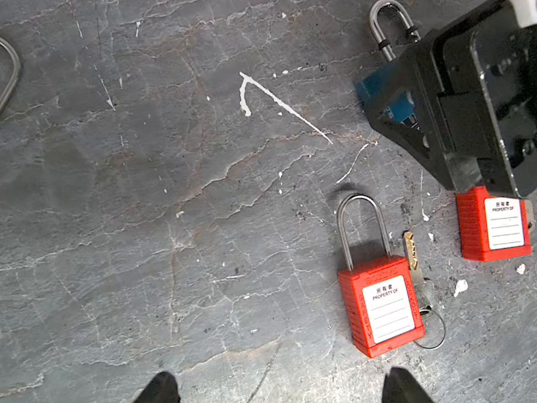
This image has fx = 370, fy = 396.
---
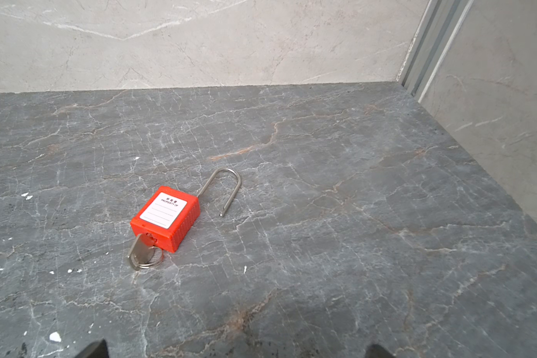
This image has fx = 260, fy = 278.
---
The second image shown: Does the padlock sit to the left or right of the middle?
Left

